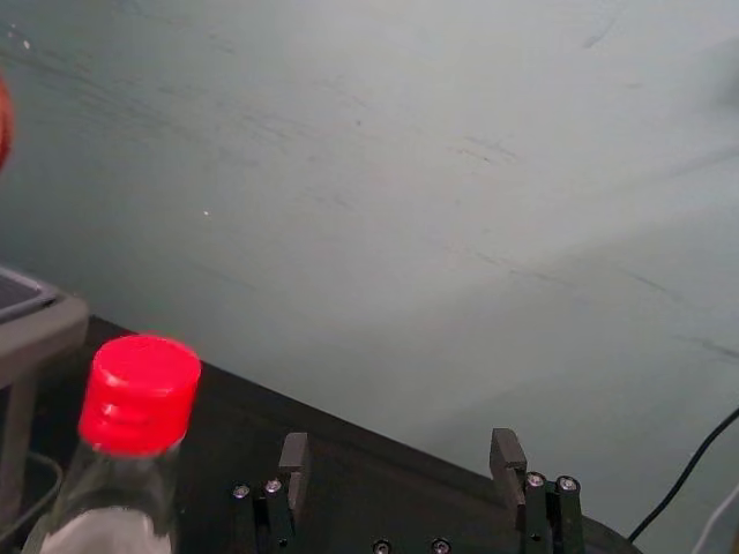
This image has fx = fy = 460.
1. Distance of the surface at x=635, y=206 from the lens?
61 cm
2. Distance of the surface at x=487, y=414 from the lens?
73 cm
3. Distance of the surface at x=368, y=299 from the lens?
70 cm
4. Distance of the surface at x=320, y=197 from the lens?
67 cm
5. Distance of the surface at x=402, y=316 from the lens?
70 cm
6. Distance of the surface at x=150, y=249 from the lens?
73 cm
